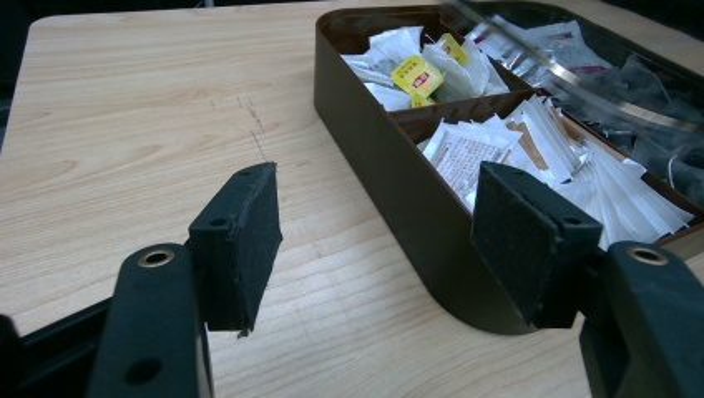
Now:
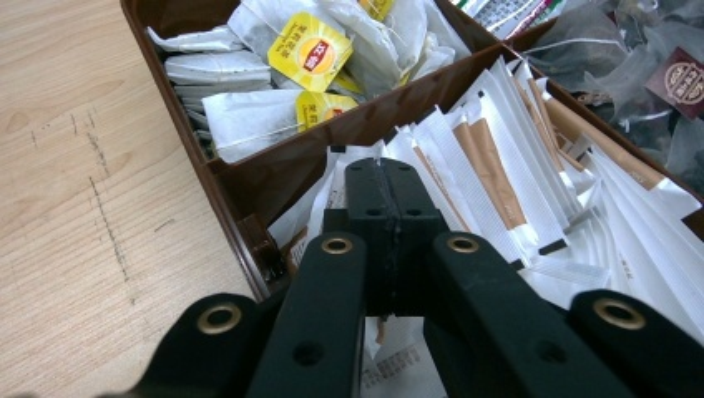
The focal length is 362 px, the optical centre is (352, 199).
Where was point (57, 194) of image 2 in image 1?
[229, 136]
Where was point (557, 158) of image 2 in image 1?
[568, 141]
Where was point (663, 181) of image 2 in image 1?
[626, 159]
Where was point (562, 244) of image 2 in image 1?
[570, 180]
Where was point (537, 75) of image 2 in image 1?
[555, 105]
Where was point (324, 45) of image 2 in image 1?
[426, 75]
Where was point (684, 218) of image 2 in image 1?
[641, 177]
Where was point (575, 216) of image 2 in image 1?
[577, 166]
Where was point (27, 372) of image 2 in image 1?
hidden
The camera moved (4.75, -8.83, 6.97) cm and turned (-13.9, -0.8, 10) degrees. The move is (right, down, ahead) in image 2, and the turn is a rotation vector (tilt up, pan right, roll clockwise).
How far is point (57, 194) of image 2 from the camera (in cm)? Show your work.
Same point in image 1: (229, 136)
Lens distortion: small
Without the rotation = (229, 136) rotated by (13.9, 0.8, -10) degrees = (209, 65)
Shift in x = 209 - 57 = 152 px
Pixels from centre = 209 - 352 = -143 px
Depth = (focal length × move right - pixels from centre × move ahead) / shift = (362 × 4.75 - (-143) × 6.97) / 152 = (1719.5 - (-996.71)) / 152 = 2716.21 / 152 = 17.9 cm
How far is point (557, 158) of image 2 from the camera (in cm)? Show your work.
Same point in image 1: (568, 141)
Lens distortion: small
Without the rotation = (568, 141) rotated by (13.9, 0.8, -10) degrees = (571, 3)
Shift in y = 3 - 158 = -155 px
Pixels from centre = 3 - 199 = -196 px
Depth = (focal length × move down - pixels from centre × move ahead) / shift = (362 × (-8.83) - (-196) × 6.97) / (-155) = (-3196.46 - (-1366.12)) / (-155) = -1830.34 / (-155) = 11.8 cm
